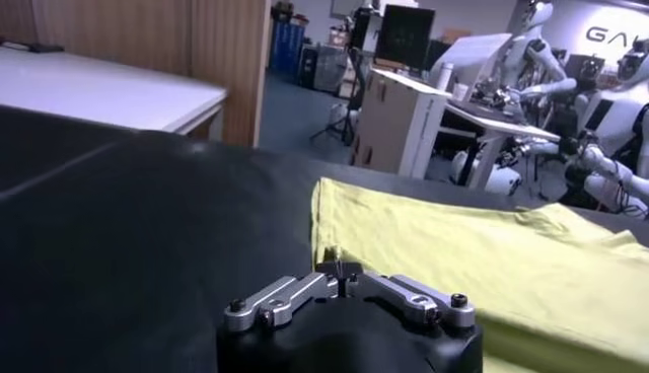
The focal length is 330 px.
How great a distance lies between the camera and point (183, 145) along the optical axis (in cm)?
56.6

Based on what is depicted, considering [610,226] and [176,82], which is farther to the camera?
[176,82]

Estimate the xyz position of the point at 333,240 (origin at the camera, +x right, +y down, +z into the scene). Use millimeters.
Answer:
(9, 61, 386)

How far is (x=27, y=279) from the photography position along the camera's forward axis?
0.868 ft

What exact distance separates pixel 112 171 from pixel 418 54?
2.123m

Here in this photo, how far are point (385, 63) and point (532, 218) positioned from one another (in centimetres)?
196.5

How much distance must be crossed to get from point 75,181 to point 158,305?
0.240 metres

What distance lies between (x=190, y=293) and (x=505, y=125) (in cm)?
149.4

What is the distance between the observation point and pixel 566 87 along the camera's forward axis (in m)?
2.514

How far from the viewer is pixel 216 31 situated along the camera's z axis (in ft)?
3.737

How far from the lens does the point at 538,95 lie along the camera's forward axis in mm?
2571

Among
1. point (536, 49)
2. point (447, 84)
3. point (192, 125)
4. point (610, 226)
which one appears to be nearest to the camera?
point (610, 226)

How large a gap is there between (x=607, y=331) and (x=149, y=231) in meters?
0.475

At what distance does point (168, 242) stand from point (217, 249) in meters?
0.049

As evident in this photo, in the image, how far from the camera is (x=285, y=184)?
0.503 metres

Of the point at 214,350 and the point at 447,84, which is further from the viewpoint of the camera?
the point at 447,84

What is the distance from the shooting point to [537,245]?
1.555 ft

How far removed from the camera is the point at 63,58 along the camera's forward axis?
3.497ft

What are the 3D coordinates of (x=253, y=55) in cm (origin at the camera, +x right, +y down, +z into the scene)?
(-22.5, -41.1, 103.3)

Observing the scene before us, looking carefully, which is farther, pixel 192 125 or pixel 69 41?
pixel 69 41

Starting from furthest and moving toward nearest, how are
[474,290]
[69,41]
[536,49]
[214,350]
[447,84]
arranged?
1. [536,49]
2. [447,84]
3. [69,41]
4. [474,290]
5. [214,350]

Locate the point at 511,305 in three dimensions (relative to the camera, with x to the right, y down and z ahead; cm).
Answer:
(18.9, 12.0, 33.6)

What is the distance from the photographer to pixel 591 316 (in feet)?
1.134
